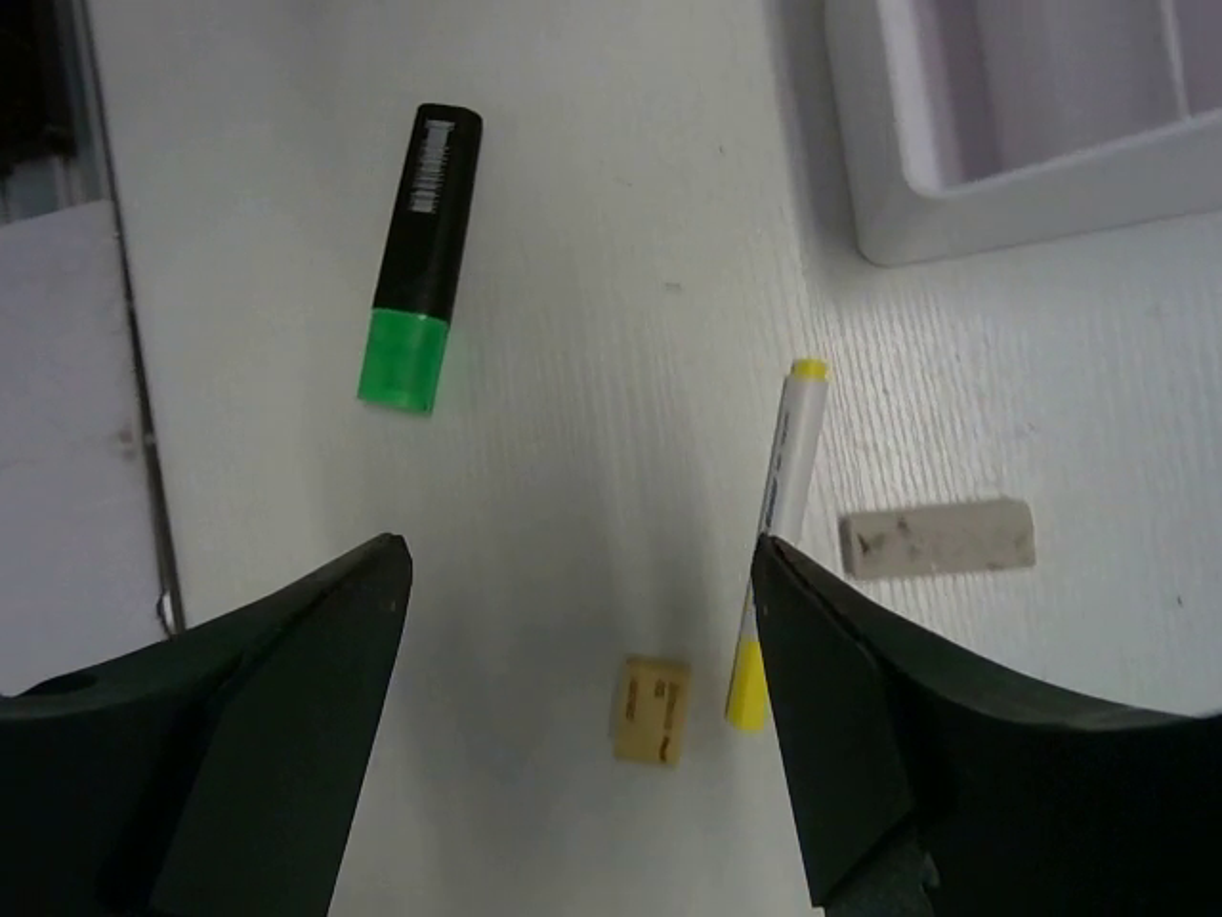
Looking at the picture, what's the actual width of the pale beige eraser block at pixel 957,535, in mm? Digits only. 20
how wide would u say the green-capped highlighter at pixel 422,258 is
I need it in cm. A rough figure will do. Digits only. 3
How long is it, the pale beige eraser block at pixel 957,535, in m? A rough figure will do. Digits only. 0.06
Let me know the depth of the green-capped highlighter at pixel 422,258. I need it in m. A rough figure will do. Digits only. 0.25
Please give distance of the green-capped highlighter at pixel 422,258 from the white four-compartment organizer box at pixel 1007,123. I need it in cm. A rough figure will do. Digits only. 19
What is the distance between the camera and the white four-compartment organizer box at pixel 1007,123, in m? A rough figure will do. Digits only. 0.22
